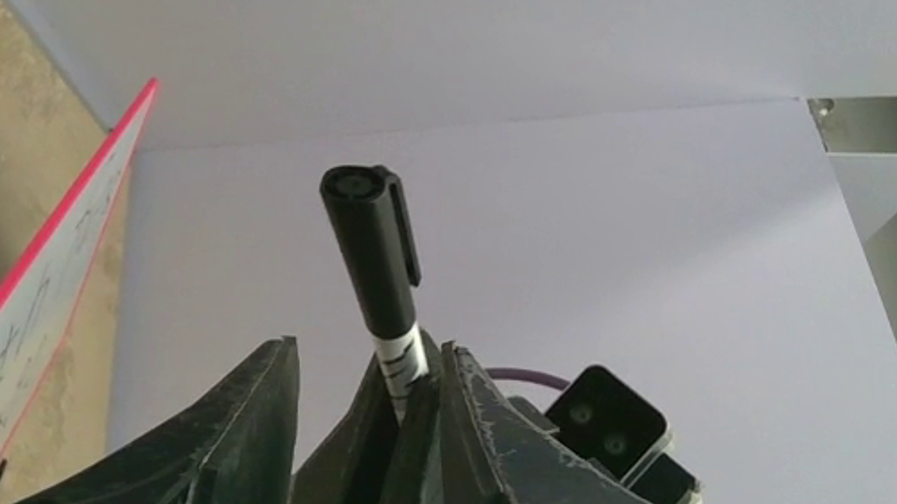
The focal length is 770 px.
Looking at this frame, how far are the fingertips from the marker @ <359, 191>? Use metres. Tell me briefly.

The gap from the gripper tips to the marker @ <359, 191> is around 0.036 metres.

